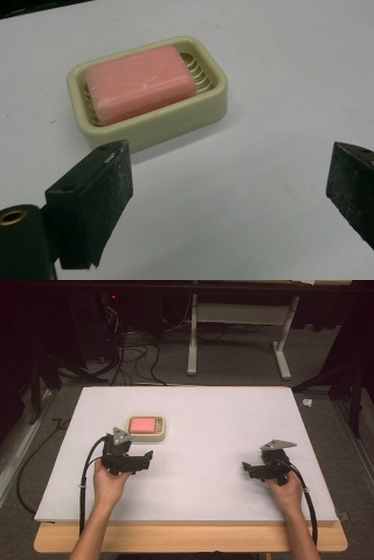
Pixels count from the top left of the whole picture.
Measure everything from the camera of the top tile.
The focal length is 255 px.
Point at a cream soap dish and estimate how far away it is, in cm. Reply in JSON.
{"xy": [216, 92], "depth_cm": 20.0}
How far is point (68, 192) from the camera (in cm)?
6.2
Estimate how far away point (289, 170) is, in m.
0.198
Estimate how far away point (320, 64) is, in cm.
26.7
